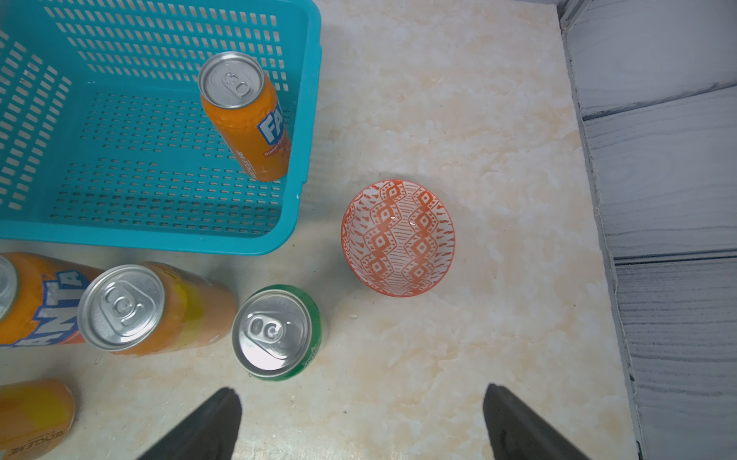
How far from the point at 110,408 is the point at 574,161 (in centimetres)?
61.4

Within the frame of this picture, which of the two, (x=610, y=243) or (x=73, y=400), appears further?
(x=610, y=243)

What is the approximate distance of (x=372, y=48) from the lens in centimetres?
38.4

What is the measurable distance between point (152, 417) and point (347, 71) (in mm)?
452

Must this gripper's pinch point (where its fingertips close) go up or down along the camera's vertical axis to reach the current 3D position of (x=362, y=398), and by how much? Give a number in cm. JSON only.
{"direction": "down", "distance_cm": 10.1}

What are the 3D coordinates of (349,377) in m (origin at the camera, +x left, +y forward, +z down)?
(0.015, 0.275, 0.133)

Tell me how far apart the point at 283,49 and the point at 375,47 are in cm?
15.7

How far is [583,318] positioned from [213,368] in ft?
1.390

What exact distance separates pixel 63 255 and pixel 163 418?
0.205 m

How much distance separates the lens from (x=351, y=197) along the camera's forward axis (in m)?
0.324

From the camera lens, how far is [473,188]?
33.8 centimetres

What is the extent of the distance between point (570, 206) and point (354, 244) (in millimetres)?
297

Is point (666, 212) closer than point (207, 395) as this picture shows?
No

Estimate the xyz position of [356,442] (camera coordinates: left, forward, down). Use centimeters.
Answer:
(0.8, 26.1, 18.7)

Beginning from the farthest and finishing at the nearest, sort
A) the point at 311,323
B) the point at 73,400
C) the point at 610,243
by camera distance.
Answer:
1. the point at 610,243
2. the point at 73,400
3. the point at 311,323

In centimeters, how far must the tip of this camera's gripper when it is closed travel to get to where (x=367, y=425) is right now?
21.0

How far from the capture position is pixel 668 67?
0.324 meters

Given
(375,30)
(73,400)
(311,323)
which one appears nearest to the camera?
(311,323)

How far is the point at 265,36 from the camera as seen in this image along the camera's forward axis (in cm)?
28.8

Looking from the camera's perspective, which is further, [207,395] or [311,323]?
[207,395]

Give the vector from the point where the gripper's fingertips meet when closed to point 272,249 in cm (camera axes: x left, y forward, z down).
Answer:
(7.1, 10.4, -4.7)

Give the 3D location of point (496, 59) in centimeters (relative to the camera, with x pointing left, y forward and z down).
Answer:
(-20.4, 39.4, -26.4)

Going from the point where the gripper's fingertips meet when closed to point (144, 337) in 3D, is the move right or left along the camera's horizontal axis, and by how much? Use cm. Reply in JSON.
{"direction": "left", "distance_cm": 14.6}

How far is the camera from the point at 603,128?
14.33 inches

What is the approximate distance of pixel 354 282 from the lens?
299 mm

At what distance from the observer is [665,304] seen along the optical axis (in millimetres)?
300

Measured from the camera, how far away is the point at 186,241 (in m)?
0.198
